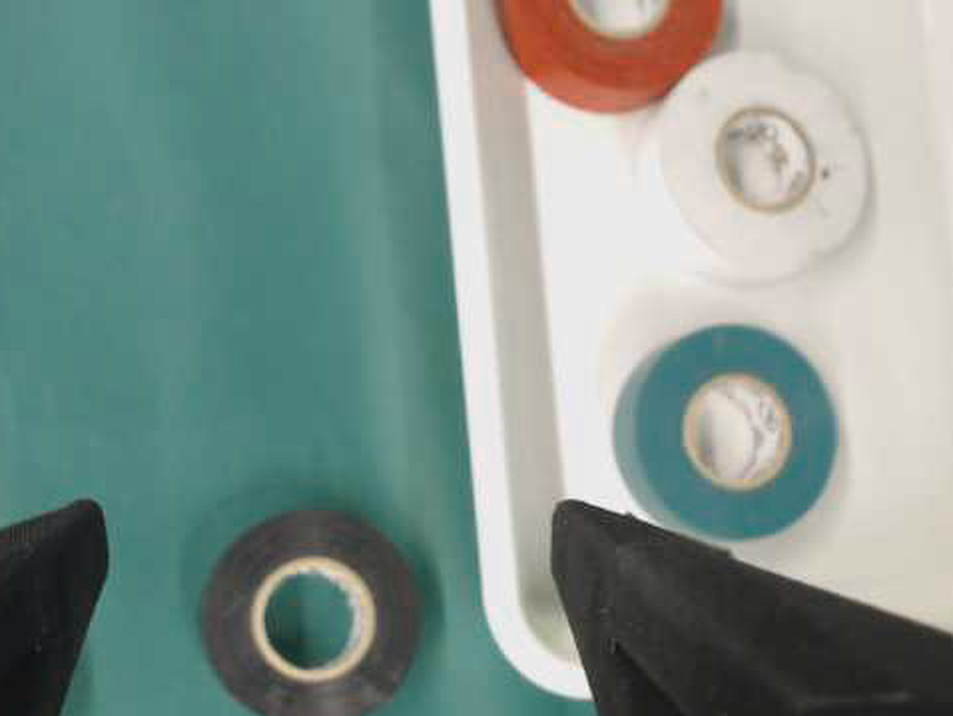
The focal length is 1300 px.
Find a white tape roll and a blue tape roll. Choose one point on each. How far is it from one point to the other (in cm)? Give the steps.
White tape roll: at (752, 154), depth ≈ 44.4 cm
Blue tape roll: at (676, 493), depth ≈ 40.9 cm
Gap in the image plane ≈ 12.1 cm
Depth gap = 44.4 - 40.9 = 3.5 cm
Straight-line distance = √(gap in the image plane² + depth gap²) = √(12.1² + 3.5²) = 12.6 cm
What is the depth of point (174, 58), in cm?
41.0
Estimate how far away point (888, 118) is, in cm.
45.7
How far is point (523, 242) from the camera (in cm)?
42.3
